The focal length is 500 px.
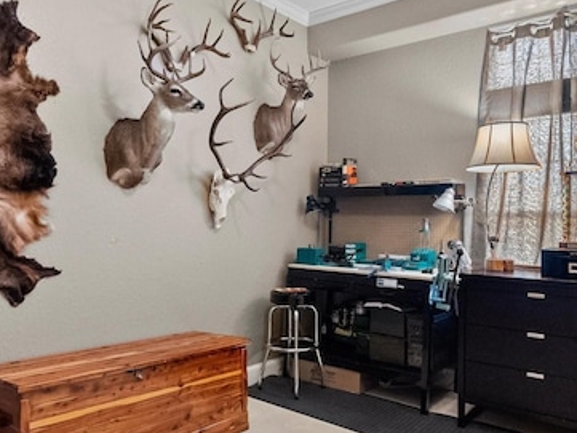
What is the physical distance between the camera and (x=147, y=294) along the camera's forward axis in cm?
314

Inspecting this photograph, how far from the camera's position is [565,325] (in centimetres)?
276

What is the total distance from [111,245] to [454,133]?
2694mm

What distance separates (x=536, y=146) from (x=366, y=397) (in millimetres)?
2159

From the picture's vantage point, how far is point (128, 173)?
2.99m

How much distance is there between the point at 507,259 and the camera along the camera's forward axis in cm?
351

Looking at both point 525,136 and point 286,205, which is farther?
point 286,205

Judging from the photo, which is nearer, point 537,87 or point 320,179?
point 537,87

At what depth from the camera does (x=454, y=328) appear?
3676 millimetres

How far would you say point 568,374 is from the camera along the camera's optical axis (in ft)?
8.99

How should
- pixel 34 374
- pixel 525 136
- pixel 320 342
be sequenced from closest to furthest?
1. pixel 34 374
2. pixel 525 136
3. pixel 320 342

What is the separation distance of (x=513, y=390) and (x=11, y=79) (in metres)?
3.21

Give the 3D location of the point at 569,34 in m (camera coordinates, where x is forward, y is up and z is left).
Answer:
(3.49, 1.25, -1.93)

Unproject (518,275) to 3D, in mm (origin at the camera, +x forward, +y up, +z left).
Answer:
(3037, -357, -1381)

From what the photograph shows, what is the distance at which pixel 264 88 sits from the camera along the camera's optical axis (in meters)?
3.99

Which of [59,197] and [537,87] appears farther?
[537,87]

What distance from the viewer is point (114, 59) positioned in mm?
2964

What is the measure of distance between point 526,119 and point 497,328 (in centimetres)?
159

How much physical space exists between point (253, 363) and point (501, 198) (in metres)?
2.24

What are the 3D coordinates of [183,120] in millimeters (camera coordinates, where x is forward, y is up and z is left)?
(3358, 641, 709)

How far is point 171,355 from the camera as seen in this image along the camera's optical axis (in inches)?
104

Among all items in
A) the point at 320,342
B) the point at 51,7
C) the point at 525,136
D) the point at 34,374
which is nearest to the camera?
the point at 34,374

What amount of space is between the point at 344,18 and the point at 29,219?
2950mm
